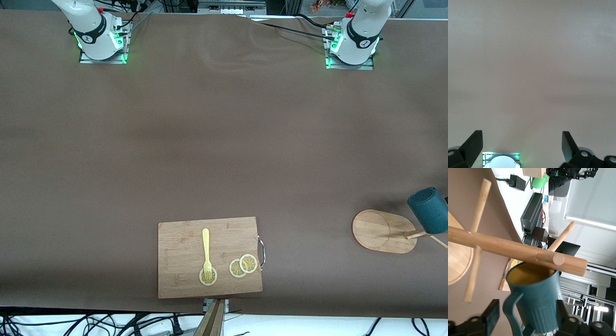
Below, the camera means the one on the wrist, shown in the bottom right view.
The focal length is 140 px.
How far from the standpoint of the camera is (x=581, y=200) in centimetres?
277.3

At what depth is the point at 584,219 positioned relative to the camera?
3.173 m

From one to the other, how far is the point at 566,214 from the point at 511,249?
10.686 ft

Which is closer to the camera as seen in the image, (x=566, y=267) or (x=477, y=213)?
(x=566, y=267)

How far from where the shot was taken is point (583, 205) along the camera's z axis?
9.388 ft

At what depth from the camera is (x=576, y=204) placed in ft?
9.496

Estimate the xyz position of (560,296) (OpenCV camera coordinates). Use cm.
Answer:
(4.4, 6.8, 20.4)

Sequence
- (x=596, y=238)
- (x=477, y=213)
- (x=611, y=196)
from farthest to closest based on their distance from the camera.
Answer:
(x=596, y=238), (x=611, y=196), (x=477, y=213)

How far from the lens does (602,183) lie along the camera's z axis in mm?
2346

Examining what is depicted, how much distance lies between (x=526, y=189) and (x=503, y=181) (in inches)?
10.24

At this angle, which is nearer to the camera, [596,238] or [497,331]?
[497,331]

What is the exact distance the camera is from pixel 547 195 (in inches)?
44.45

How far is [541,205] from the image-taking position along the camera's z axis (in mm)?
885

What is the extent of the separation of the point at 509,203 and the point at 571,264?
1.551 ft

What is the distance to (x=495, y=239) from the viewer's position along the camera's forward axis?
19.7cm

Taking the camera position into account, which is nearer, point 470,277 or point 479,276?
point 470,277

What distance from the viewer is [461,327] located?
110 mm

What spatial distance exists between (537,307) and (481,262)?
344mm

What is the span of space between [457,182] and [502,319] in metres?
0.825

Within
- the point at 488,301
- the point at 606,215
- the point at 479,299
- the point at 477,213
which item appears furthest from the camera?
the point at 606,215

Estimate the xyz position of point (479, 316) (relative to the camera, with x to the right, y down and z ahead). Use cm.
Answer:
(-4.6, 5.6, 11.9)

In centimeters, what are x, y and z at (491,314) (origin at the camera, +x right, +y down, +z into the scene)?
(-3.8, 5.9, 13.0)

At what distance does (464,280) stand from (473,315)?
0.182 meters
